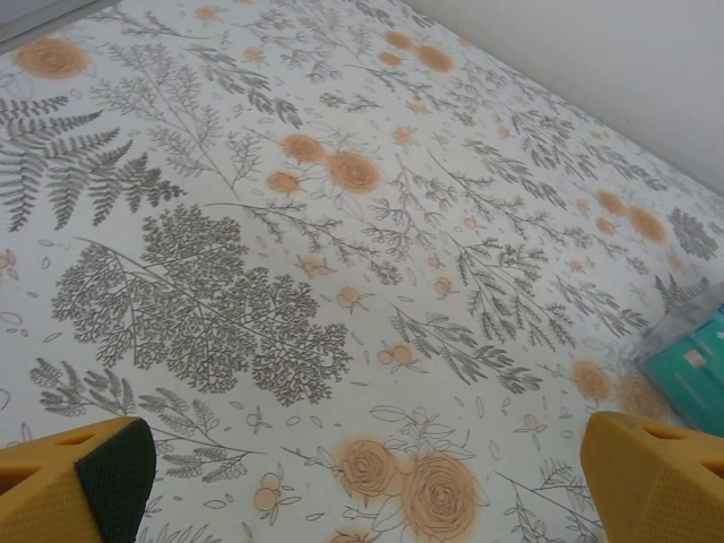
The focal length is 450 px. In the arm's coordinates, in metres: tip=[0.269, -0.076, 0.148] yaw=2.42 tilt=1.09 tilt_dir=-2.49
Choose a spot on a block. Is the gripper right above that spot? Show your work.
Block: pixel (692, 364)
Spot straight below the gripper: (260, 514)
Error right in the picture ≈ 0.273 m
Error up in the picture ≈ 0.094 m
Picture right, in the arm's axes = (cos(yaw), sin(yaw)) = (cos(2.42), sin(2.42)) = (-0.751, 0.661)
Picture up, in the arm's axes = (-sin(yaw), cos(yaw)) = (-0.661, -0.751)
Move = error right × picture right + error up × picture up = 0.273 × (-0.751, 0.661) + 0.094 × (-0.661, -0.751) = (-0.267, 0.110) m
Target = tip + move = (0.269, -0.076) + (-0.267, 0.110) = (0.002, 0.034) m
Length of the move = √((-0.267)² + 0.110²) = 0.289 m
Lined up (within 0.02 m)? 0.289 ≥ 0.02, so no
